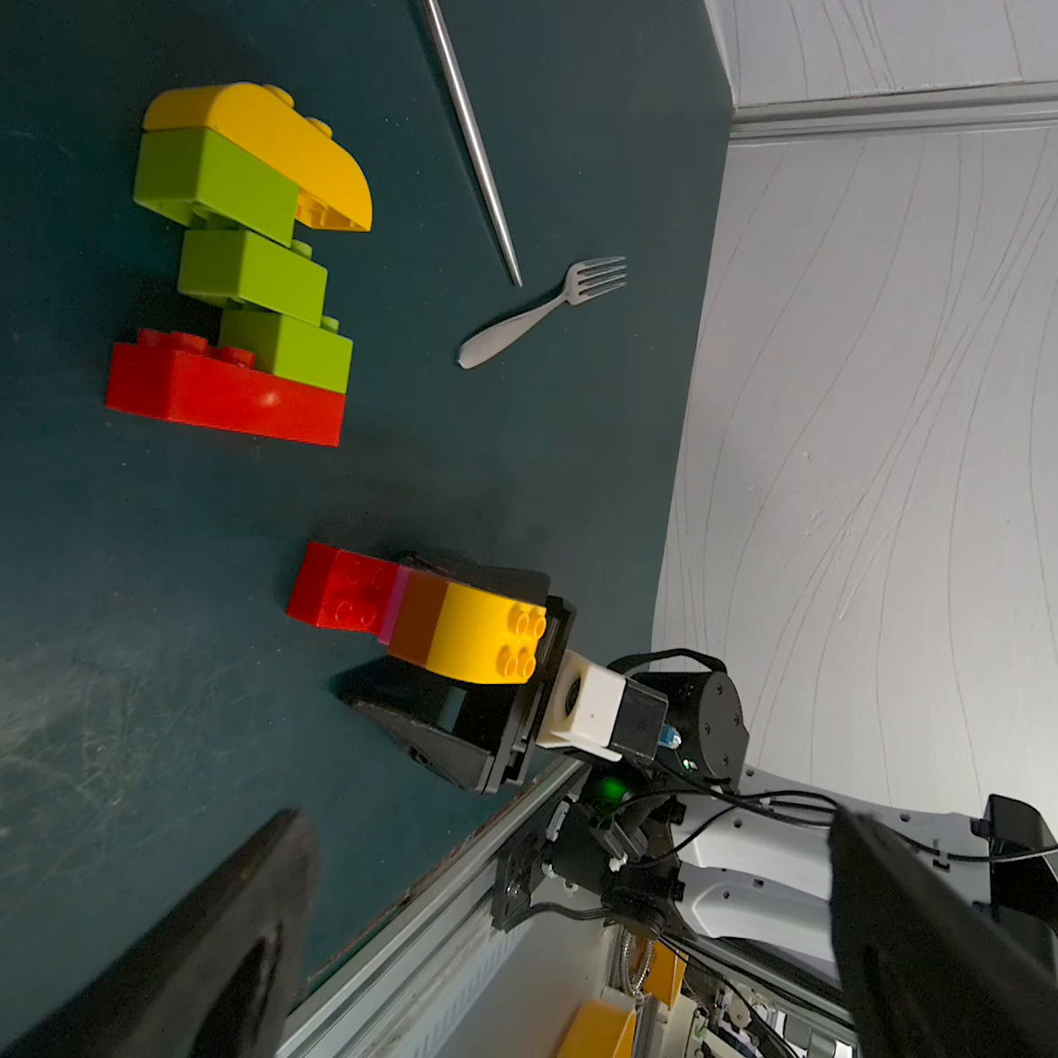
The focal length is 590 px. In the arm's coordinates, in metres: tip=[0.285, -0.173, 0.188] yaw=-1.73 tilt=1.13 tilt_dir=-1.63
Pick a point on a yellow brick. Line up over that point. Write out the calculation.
Yellow brick: pixel (243, 112)
Going straight down, the gripper lands at: (3, 597)
Offset right in the image: about 0.077 m
Offset up in the image: about 0.120 m
Image right, in the arm's axes = (cos(yaw), sin(yaw)) = (cos(-1.73), sin(-1.73)) = (-0.159, -0.987)
Image up, in the arm's axes = (-sin(yaw), cos(yaw)) = (0.987, -0.159)
Move = offset right * image right + offset up * image up = 0.077 * (-0.159, -0.987) + 0.120 * (0.987, -0.159) = (0.106, -0.095) m
Goal = tip + move = (0.285, -0.173) + (0.106, -0.095) = (0.391, -0.268) m
Length of the move = sqrt(0.106^2 + (-0.095)^2) = 0.142 m
Lined up before the move (within 0.02 m)? 0.142 >= 0.02, so no
